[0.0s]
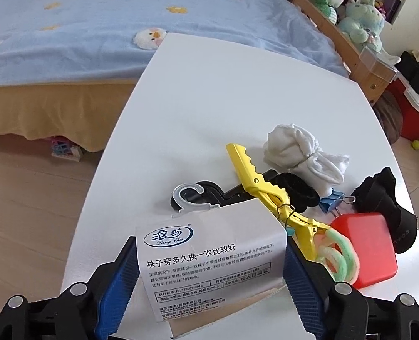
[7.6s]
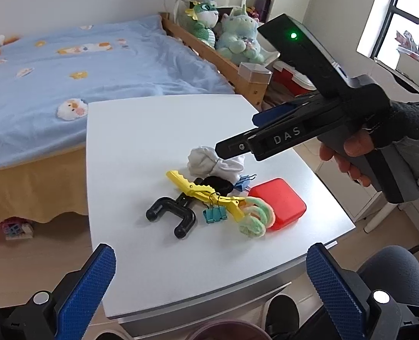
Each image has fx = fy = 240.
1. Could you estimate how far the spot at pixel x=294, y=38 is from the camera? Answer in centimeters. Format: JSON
{"result_cm": 16}
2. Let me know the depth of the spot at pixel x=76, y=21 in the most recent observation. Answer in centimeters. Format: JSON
{"result_cm": 108}
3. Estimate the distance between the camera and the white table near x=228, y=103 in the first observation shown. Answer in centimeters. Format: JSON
{"result_cm": 24}
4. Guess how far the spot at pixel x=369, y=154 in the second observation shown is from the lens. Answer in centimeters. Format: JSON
{"result_cm": 18}
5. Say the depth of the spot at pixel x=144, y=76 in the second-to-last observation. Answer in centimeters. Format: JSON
{"result_cm": 25}
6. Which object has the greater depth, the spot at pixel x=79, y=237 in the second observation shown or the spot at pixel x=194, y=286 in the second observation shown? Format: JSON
{"result": "spot at pixel x=79, y=237 in the second observation shown"}
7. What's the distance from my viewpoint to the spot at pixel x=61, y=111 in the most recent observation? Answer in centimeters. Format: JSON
{"result_cm": 47}
